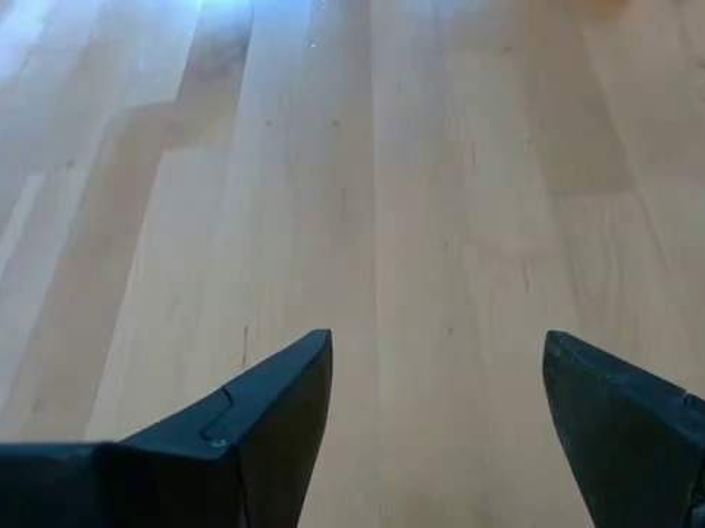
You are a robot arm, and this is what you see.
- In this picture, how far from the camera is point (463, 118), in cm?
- ~28 cm
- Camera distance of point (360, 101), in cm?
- ~31 cm
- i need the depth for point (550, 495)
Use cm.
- ~18 cm
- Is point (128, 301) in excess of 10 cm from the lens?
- Yes
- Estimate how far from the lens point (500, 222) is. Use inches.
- ~10 in
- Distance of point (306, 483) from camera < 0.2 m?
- Yes
